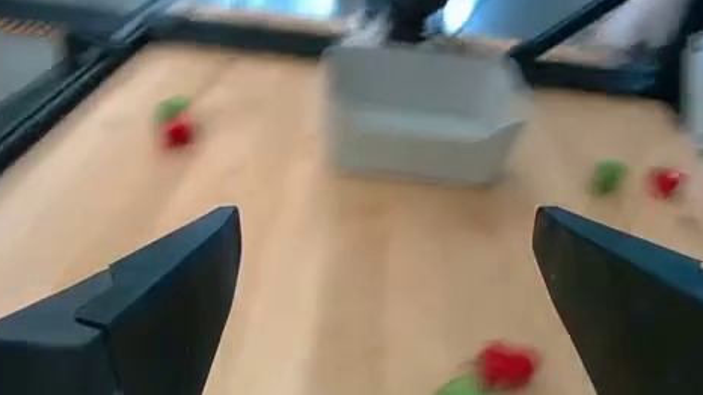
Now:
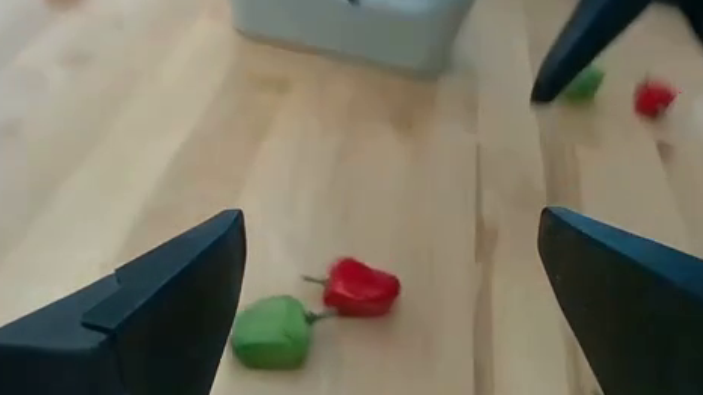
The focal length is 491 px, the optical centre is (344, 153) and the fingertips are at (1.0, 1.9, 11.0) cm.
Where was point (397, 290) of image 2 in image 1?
[539, 360]
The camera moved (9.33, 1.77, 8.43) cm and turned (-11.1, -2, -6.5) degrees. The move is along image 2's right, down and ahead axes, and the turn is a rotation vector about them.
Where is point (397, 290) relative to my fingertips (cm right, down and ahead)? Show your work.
Match in image 1: (539, 360)
Lens distortion: small
With the camera's turn undone = (539, 360) rotated by (11.1, 2, 6.5) degrees = (528, 277)
Disparity in x = 528 − 397 = 131 px
Pixels from centre = 528 − 344 = 184 px
Depth = (focal length × move right − pixels from centre × move ahead) ÷ disparity = (491 × 9.33 − 184 × 8.43) ÷ 131 = (4581.03 − 1551.12) ÷ 131 = 3029.91 ÷ 131 = 23.1 cm
Right of the camera = (x − centre x) × depth ÷ focal length = (397 − 344) × 23.1 ÷ 491 = 2.5 cm
Down from the camera = (y − centre y) × depth ÷ focal length = (290 − 153) × 23.1 ÷ 491 = 6.4 cm
From the fingertips = (right, down, depth) − fingertips = (2.5, 6.4, 23.1) − (1.0, 1.9, 11.0) = (1.5, 4.5, 12.1) cm
Is that point where the fingertips would close? no
